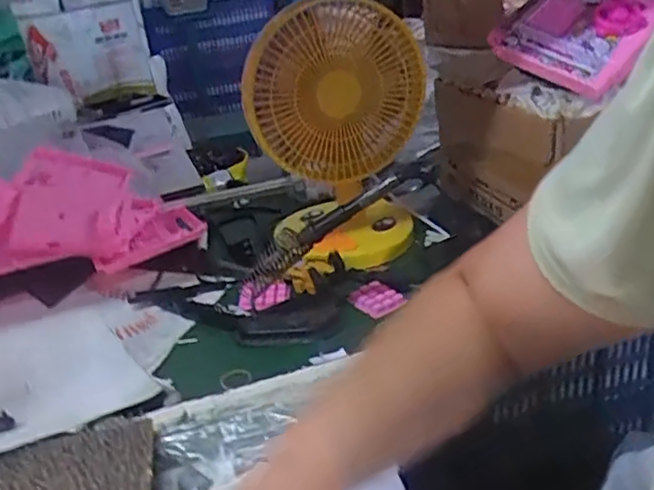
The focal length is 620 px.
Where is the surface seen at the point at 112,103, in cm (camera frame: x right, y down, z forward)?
(-64.2, -42.2, 185.0)

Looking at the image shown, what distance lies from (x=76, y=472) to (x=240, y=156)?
2174 millimetres

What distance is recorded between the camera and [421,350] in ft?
1.256

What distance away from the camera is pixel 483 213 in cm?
84.0

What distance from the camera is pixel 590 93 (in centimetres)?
67.3

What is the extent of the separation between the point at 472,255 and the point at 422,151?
646mm

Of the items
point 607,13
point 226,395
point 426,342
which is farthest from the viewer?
point 607,13

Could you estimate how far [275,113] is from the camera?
72.1 centimetres

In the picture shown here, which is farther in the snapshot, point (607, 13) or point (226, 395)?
point (607, 13)

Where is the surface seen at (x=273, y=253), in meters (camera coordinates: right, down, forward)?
(-0.057, 0.009, 0.654)

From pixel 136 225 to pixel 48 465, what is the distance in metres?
0.499

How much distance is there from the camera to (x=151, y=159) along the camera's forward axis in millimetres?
1242

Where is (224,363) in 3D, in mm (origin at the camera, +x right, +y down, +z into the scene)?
(-105, 122, 644)

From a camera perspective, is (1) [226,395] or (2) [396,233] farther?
(2) [396,233]

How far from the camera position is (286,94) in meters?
0.724

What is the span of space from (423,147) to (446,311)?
70.9 centimetres

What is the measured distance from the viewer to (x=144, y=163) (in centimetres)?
121.1

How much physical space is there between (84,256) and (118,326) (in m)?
0.167

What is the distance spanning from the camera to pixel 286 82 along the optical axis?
0.720 metres

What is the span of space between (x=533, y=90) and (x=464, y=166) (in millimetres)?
195

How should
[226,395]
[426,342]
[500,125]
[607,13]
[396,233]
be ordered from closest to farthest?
[426,342] < [226,395] < [607,13] < [500,125] < [396,233]

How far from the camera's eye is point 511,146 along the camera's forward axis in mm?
765

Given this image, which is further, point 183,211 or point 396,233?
point 183,211
